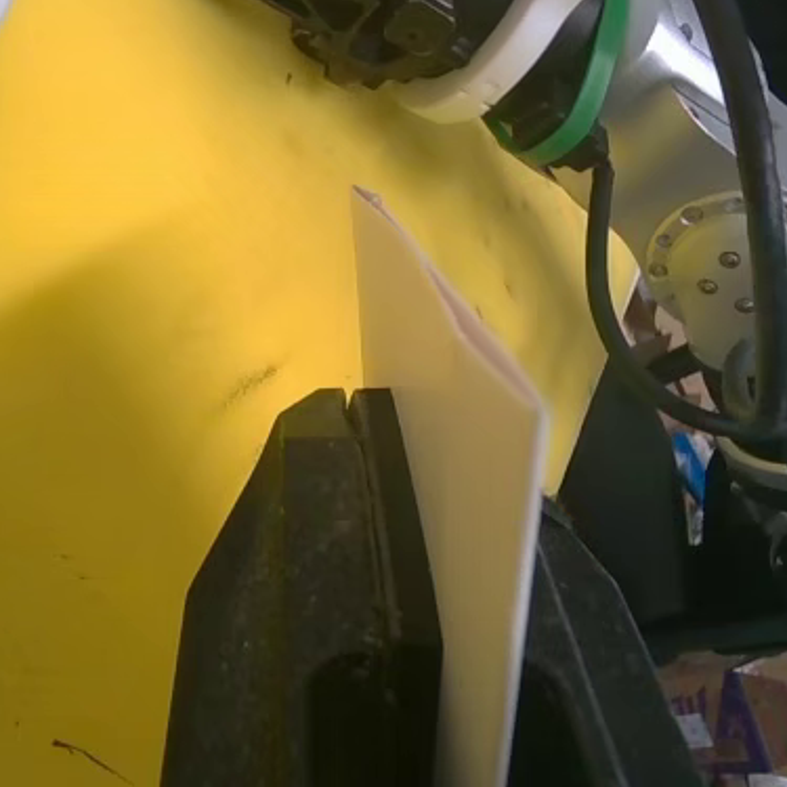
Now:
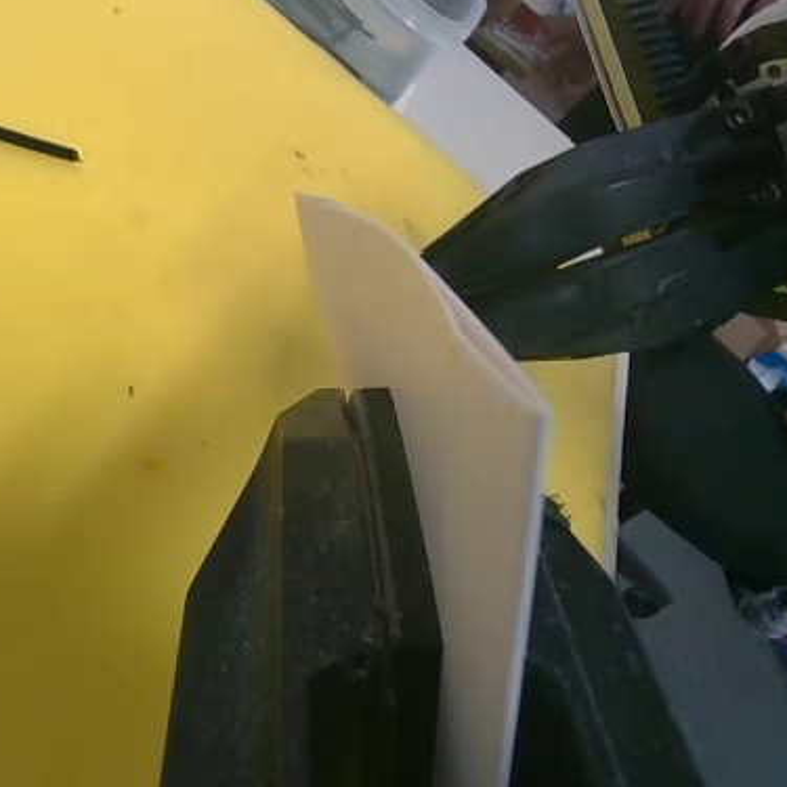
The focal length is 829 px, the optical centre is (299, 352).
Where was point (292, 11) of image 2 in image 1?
out of view
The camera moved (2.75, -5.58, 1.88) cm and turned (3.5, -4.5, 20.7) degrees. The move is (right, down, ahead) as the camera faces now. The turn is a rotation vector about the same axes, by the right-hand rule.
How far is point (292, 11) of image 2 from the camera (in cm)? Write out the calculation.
Match in image 1: out of view, so can't triangulate
Depth ≈ 40.3 cm
